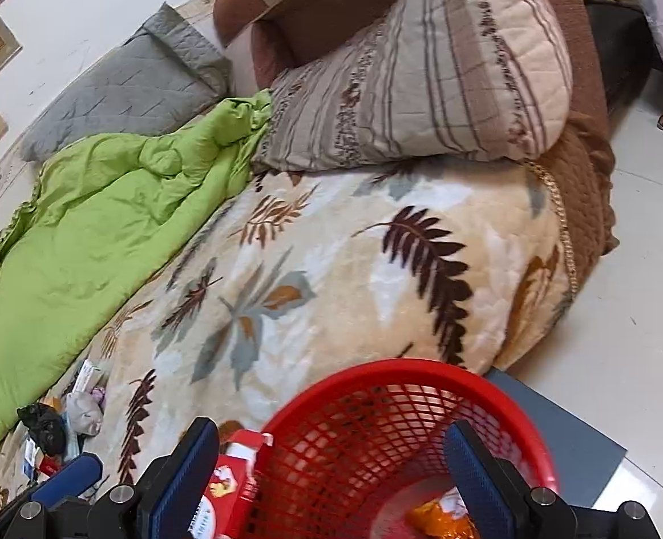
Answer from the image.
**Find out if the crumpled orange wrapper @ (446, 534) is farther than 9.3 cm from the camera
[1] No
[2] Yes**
2

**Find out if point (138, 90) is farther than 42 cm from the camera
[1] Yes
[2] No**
1

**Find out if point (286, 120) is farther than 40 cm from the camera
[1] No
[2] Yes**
2

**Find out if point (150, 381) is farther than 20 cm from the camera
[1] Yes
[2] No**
1

